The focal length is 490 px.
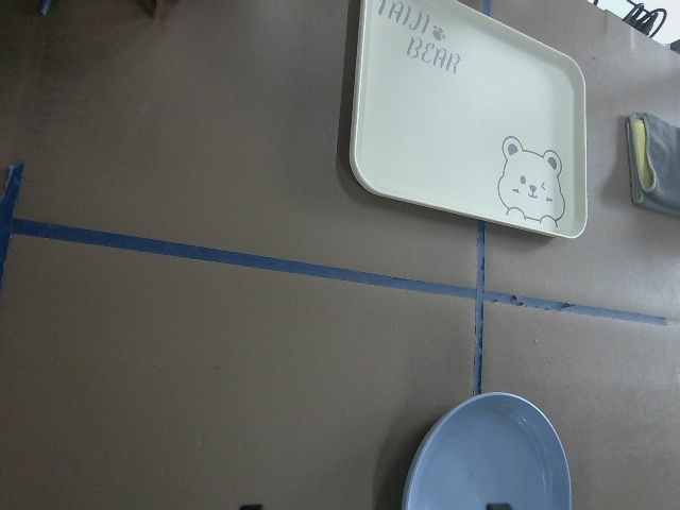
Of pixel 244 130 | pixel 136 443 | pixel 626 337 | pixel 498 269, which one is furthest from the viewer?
pixel 626 337

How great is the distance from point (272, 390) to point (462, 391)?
190 mm

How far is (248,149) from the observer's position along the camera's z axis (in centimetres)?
39.2

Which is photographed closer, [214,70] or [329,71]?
[214,70]

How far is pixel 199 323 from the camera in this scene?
0.359 meters

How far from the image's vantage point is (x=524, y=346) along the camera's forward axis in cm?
51.0

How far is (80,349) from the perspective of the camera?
322mm

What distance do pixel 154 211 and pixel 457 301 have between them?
0.284 m

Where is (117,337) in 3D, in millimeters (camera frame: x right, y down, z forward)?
(-150, 54, 333)

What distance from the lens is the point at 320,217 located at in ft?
1.363

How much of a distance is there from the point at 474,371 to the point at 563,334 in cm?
13.4

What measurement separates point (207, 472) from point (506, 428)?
28.5 cm

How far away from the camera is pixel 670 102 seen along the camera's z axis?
0.700 meters

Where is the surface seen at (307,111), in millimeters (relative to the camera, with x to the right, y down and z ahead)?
(-28, -125, 421)

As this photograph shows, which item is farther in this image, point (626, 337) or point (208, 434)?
point (626, 337)

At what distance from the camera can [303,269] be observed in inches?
15.84

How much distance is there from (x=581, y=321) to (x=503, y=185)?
182 mm

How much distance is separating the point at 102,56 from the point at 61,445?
0.264 meters

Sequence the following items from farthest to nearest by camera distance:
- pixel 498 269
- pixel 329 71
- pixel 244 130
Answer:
pixel 498 269, pixel 329 71, pixel 244 130

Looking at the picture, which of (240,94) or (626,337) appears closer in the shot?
(240,94)

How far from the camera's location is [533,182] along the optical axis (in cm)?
54.2

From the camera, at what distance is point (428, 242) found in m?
0.467

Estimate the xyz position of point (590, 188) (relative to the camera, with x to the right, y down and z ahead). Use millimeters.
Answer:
(298, -83, 590)
